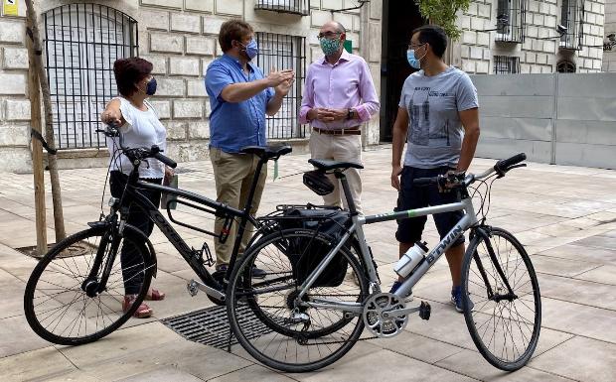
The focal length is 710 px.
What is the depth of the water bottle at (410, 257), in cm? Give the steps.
Edge pixels: (426, 243), (397, 275)
Real size ≈ 23.5 cm
Size in the image = √((426 - 397)² + (275 - 243)²) = 43 px
Distance = focal length × real size / size in the image = 710 × 23.5 / 43 = 388.0 cm
